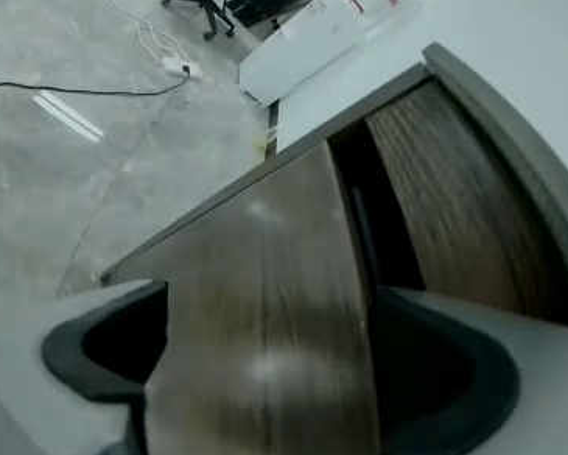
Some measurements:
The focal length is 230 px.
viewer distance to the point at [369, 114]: 13.4 centimeters
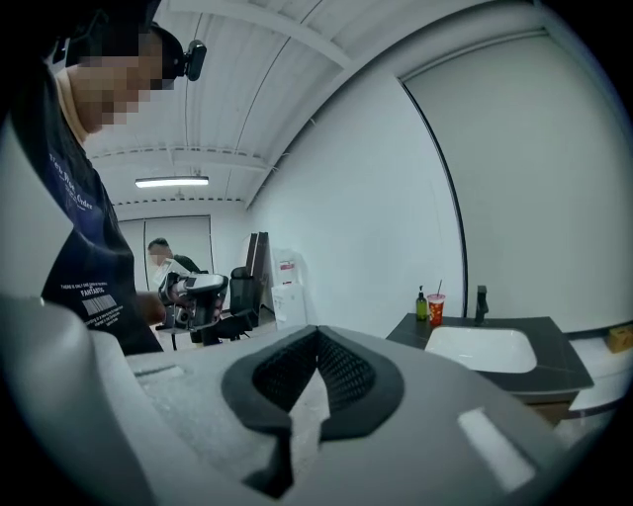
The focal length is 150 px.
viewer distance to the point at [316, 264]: 159.5 centimeters
